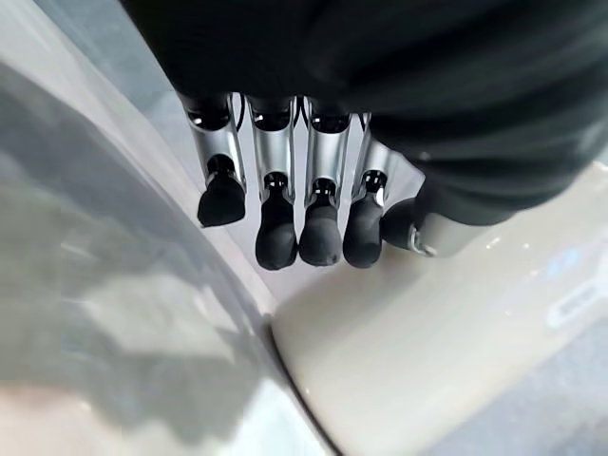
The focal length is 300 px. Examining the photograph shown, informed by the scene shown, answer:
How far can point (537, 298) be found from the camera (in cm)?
10.5

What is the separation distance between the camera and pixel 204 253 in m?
0.15

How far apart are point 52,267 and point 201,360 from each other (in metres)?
0.05

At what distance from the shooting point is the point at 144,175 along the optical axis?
15.1cm

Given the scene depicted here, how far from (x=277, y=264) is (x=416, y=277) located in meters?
0.06

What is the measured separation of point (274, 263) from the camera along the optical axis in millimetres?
120

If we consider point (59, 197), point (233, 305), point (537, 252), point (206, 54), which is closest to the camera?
point (206, 54)

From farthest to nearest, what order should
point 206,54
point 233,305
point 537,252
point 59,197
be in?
point 233,305 > point 537,252 > point 59,197 > point 206,54

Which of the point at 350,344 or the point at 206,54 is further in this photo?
the point at 350,344

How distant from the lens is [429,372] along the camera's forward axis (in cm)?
11.6

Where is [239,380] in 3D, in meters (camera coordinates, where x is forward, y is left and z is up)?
(0.109, 0.026, -0.050)

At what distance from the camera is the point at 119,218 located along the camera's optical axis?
0.328 ft

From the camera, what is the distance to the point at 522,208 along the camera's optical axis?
71 millimetres

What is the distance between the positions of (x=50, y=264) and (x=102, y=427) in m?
0.04

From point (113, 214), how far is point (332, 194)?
79 millimetres

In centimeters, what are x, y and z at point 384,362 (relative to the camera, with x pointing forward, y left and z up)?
(11.6, -2.9, -4.6)

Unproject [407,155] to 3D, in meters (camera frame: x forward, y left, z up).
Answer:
(0.068, -0.022, 0.020)

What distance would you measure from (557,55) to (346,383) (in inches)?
4.37

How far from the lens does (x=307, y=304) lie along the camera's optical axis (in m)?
0.13

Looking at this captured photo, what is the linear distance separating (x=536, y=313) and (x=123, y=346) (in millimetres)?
130

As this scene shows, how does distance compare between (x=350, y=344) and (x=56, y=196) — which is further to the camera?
(x=350, y=344)

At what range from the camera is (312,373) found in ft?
0.38

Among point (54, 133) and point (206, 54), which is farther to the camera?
point (54, 133)
